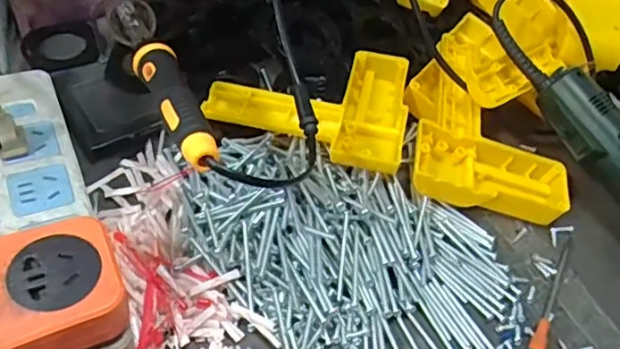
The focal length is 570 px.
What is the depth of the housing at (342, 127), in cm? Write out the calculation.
Opposite edges: (210, 86), (406, 120)
True size ≈ 15.2 cm
Apparent size = sqrt((406 - 210)^2 + (120 - 86)^2) = 199 px
Depth = focal length * true size / apparent size = 570 * 15.2 / 199 = 43.5 cm
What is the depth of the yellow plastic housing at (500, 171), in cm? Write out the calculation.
Opposite edges: (414, 155), (570, 203)
True size ≈ 11.9 cm
Apparent size = sqrt((570 - 414)^2 + (203 - 155)^2) = 163 px
Depth = focal length * true size / apparent size = 570 * 11.9 / 163 = 41.6 cm
